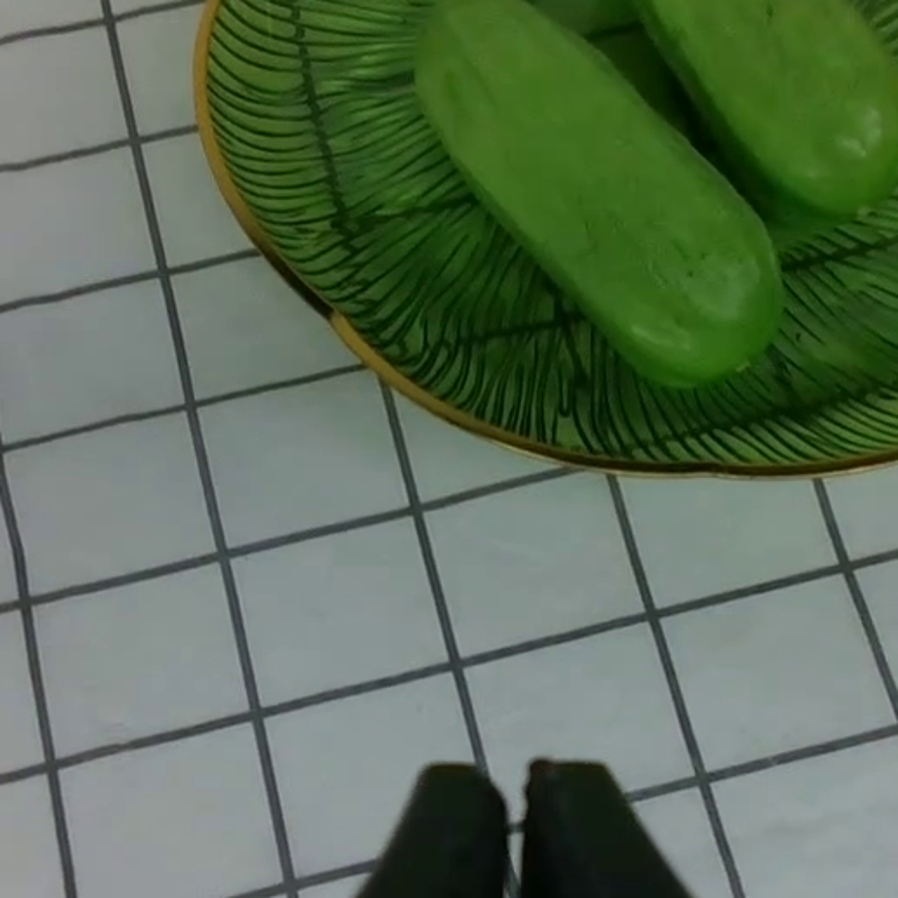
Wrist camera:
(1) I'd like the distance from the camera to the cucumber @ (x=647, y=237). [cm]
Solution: 34.6 centimeters
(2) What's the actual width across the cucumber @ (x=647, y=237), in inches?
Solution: 1.6 inches
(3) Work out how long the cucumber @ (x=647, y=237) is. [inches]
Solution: 4.5 inches
